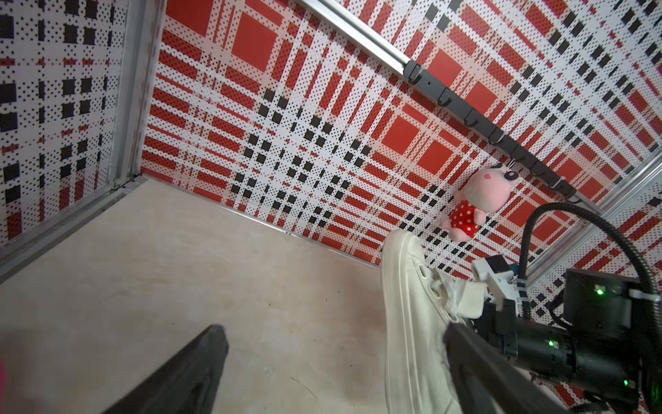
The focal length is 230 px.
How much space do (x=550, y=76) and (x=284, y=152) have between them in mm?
628

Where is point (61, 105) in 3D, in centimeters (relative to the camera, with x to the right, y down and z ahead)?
(-39.9, -13.5, 33.9)

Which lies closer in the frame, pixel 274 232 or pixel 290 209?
pixel 274 232

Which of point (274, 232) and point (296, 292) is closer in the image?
point (296, 292)

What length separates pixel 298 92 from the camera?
0.502 meters

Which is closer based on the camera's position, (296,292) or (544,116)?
(296,292)

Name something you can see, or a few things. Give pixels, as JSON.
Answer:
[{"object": "shoe", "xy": [412, 323]}]

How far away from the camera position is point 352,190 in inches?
25.12

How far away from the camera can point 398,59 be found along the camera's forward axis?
45.5cm

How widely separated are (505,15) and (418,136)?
0.861ft

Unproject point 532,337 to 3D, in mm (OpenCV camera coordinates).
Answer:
(229, 144, 267)

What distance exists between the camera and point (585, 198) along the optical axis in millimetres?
651

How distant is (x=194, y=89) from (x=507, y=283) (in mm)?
640

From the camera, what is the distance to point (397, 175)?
62.5 cm

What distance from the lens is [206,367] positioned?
0.082m

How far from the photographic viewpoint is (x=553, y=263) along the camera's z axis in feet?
2.516

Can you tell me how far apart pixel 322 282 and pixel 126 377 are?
350 millimetres

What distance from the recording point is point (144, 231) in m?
0.412
